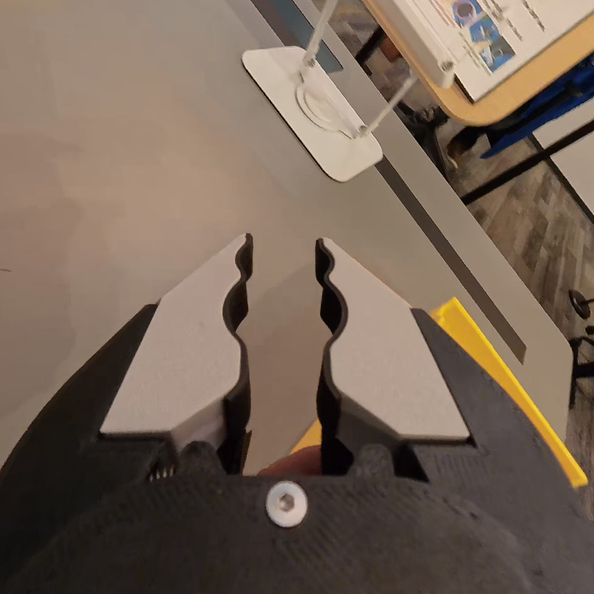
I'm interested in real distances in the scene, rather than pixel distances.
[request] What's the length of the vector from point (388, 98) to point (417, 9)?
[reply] 224.1 centimeters
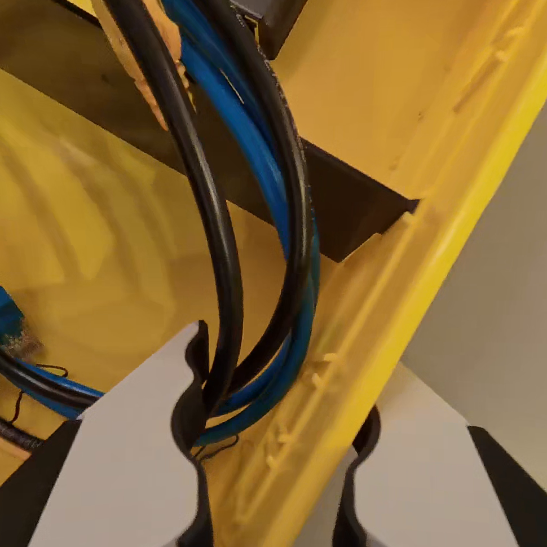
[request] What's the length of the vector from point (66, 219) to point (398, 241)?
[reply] 13.9 centimeters
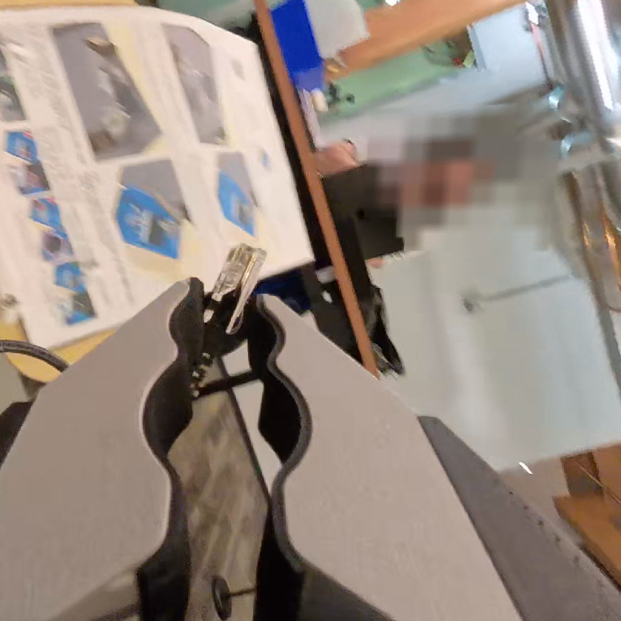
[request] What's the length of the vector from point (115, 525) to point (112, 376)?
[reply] 3.2 centimeters
